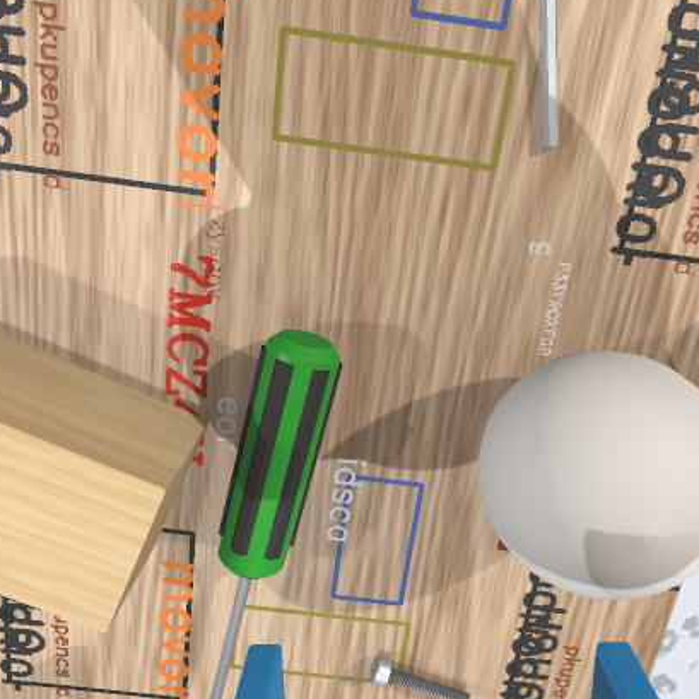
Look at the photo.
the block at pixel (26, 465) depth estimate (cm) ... 15.5
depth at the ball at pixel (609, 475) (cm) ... 13.4
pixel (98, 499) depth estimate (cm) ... 15.7
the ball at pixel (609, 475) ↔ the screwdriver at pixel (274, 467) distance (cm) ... 8.8
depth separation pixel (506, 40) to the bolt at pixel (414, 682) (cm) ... 5.0
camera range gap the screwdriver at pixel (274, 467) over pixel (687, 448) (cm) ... 4.2
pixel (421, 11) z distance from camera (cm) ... 16.4
